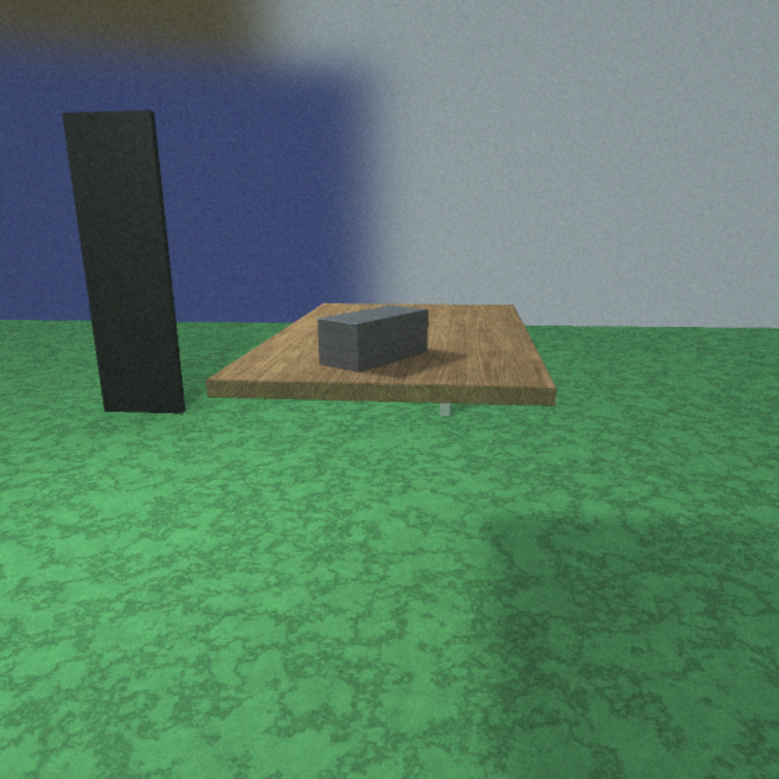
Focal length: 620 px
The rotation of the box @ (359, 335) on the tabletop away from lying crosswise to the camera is 51°.
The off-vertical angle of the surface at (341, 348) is 0°.
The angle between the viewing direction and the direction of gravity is 74°.
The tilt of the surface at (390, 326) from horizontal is 89°.
